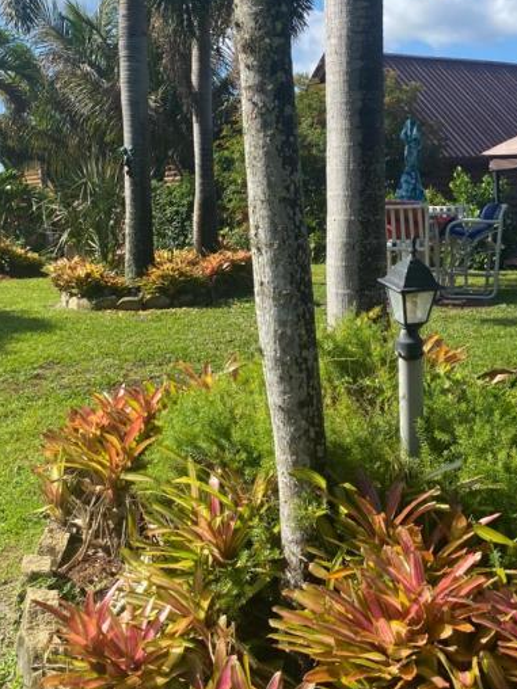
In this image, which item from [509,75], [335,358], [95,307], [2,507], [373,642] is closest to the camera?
[373,642]

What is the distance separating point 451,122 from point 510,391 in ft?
68.9

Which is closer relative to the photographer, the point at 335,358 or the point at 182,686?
the point at 182,686

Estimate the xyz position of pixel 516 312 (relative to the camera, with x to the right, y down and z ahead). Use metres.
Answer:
(2.95, -0.38, 9.22)

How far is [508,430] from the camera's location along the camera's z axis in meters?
2.95

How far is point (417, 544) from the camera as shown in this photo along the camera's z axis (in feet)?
8.40

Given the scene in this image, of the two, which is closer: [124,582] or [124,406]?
[124,582]

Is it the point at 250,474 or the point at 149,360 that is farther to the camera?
the point at 149,360

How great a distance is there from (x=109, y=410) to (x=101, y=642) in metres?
1.79

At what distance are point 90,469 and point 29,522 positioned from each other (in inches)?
34.3

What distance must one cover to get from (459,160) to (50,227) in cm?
1147

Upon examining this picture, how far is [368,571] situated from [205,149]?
1202cm

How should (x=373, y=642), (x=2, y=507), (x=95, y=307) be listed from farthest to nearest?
(x=95, y=307)
(x=2, y=507)
(x=373, y=642)

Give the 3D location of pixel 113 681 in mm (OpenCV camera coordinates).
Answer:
(-426, 974, 2446)

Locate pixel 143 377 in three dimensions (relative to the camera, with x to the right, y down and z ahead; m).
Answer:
(-1.04, 0.29, 7.19)

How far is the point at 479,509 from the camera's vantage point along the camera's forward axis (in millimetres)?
2811

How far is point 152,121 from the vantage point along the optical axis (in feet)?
68.3

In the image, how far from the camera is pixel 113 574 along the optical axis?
3.36 metres

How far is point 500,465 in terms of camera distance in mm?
2775

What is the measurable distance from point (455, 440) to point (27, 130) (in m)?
25.1

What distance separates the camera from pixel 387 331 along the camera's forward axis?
14.4ft

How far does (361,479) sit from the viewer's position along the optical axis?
2837 millimetres

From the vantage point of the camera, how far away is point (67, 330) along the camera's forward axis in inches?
386
